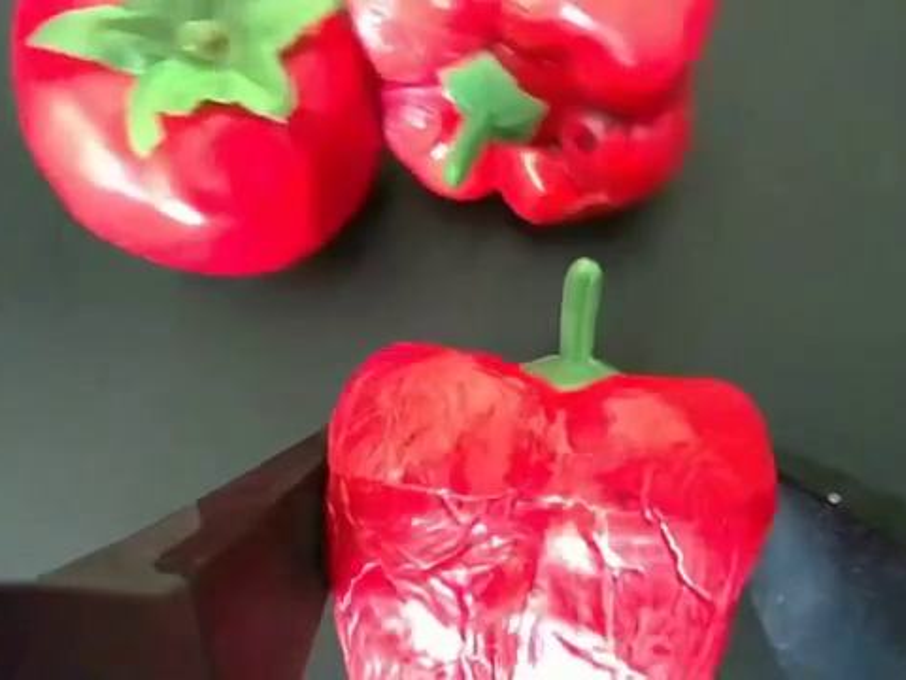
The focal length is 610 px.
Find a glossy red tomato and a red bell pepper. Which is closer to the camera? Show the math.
Glossy red tomato: pixel (227, 204), depth ≈ 11.1 cm
Red bell pepper: pixel (553, 499), depth ≈ 7.5 cm
Compare the depths: 7.5 < 11.1
Closer to the camera: red bell pepper
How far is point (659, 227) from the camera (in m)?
0.15
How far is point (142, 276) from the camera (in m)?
0.16
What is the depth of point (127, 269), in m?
0.16
